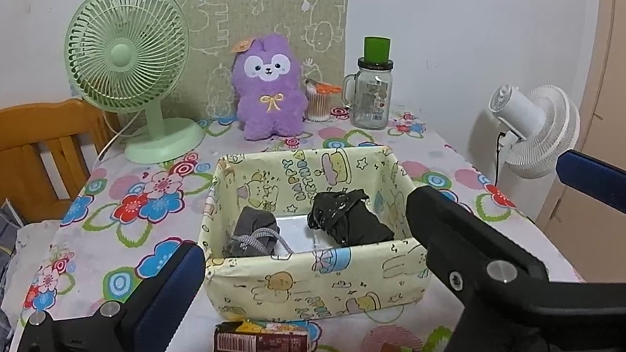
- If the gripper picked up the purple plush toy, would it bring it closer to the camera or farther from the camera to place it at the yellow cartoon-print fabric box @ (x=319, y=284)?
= closer
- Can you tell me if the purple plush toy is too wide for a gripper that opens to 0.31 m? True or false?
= false
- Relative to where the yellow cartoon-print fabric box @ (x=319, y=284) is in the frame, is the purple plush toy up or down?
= up
